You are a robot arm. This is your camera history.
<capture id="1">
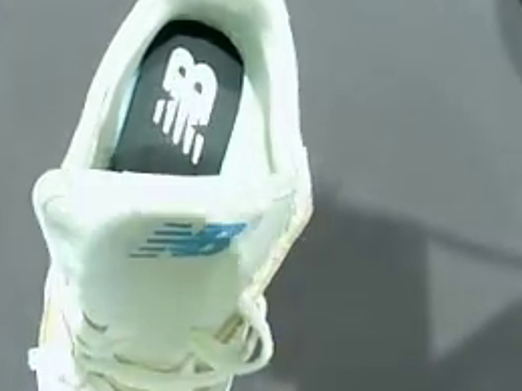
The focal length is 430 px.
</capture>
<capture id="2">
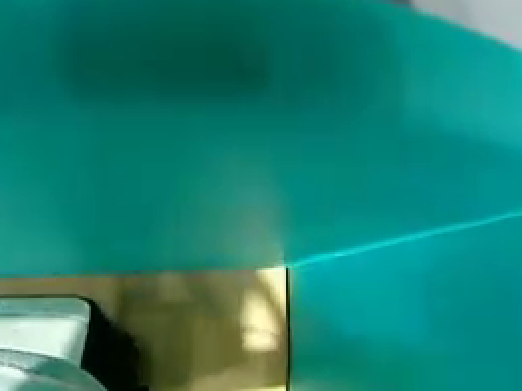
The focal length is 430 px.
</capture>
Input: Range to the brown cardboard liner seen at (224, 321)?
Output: approx. 15.1cm
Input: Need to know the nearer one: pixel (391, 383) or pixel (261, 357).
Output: pixel (391, 383)
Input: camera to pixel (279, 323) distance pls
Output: approx. 15.8cm
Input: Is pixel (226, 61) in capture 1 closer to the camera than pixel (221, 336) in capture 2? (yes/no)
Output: no
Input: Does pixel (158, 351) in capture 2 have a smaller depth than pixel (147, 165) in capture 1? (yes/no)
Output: yes
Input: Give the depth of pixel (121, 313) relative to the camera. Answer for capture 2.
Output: approx. 13.9cm
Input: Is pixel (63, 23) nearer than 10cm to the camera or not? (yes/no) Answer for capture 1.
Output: no
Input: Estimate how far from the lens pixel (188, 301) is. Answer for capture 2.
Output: approx. 14.7cm
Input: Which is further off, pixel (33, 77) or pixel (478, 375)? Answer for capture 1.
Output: pixel (478, 375)
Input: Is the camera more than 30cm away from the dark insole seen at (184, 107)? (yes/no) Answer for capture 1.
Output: no
